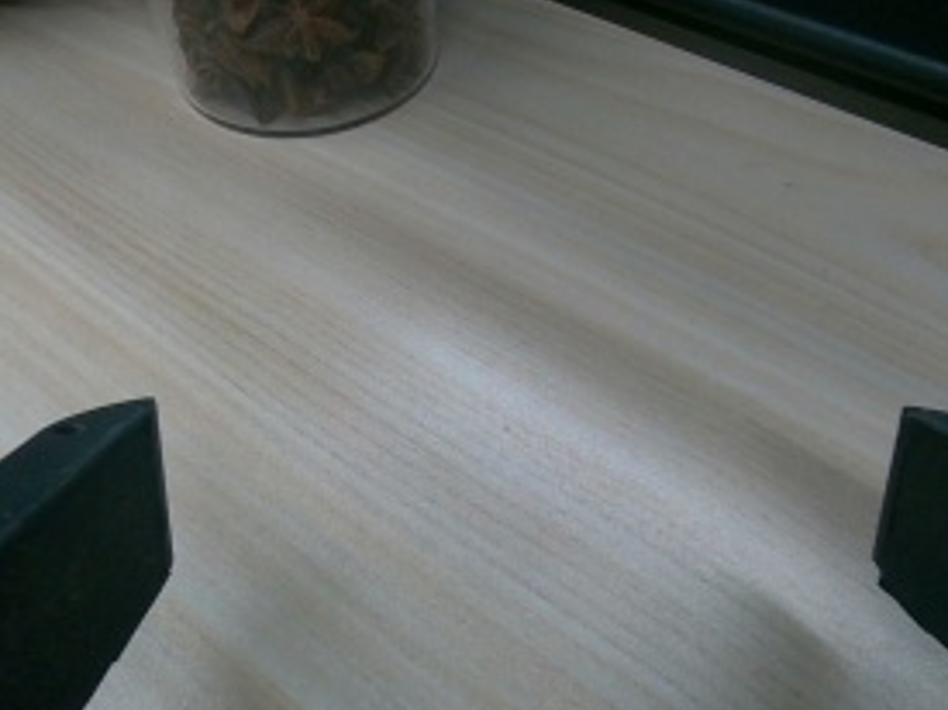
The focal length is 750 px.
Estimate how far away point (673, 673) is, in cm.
10.2
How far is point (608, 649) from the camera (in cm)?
10.4
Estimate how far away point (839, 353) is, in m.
0.132
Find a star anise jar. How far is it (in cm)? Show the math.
Location: (294, 29)
Edges: (177, 49), (436, 49)
Span in the image = 436 - 177 = 259 px
Actual span ≈ 5.8 cm
Depth = focal length * actual span / span in the image = 750 * 5.8 / 259 = 16.8 cm
